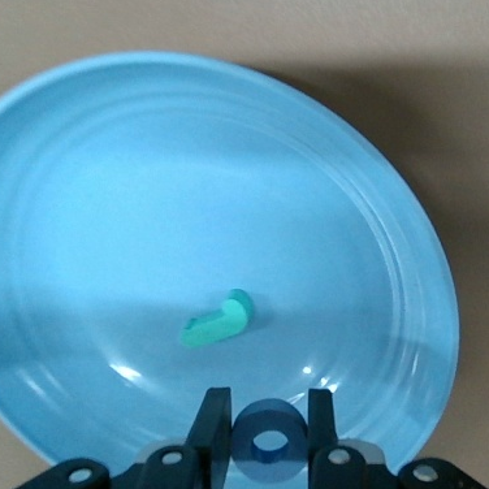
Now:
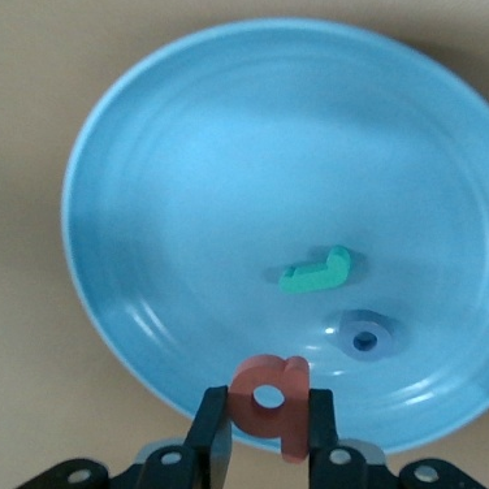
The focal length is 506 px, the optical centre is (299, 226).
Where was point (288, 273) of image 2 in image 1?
[187, 325]
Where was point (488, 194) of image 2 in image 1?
[372, 216]
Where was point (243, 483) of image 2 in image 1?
out of view
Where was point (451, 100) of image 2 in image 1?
[306, 121]
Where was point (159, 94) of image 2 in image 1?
[17, 155]
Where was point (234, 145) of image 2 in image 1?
[108, 198]
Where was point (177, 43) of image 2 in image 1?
[11, 99]
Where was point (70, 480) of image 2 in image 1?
on the gripper
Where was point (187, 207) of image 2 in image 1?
[75, 269]
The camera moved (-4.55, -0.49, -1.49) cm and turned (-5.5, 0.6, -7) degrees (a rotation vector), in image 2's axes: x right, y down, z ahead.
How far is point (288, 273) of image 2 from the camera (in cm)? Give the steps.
Match in image 1: (187, 325)
Lens distortion: small
With the camera's turn undone = (187, 325) rotated by (5.5, -0.6, 7) degrees = (175, 261)
Disparity in x = 175 - 288 = -113 px
Pixels from centre = 175 - 299 = -124 px
Depth = (focal length * move right - pixels from centre * move ahead) / disparity = (506 * (-4.55) - (-124) * (-1.49)) / (-113) = (-2302.3 - 184.76) / (-113) = -2487.06 / (-113) = 22.0 cm
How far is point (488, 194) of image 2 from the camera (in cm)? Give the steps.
Match in image 1: (372, 216)
Lens distortion: small
With the camera's turn undone = (372, 216) rotated by (5.5, -0.6, 7) degrees = (371, 176)
Disparity in x = 371 - 488 = -117 px
Pixels from centre = 371 - 299 = 72 px
Depth = (focal length * move right - pixels from centre * move ahead) / disparity = (506 * (-4.55) - 72 * (-1.49)) / (-117) = (-2302.3 - (-107.28)) / (-117) = -2195.02 / (-117) = 18.8 cm
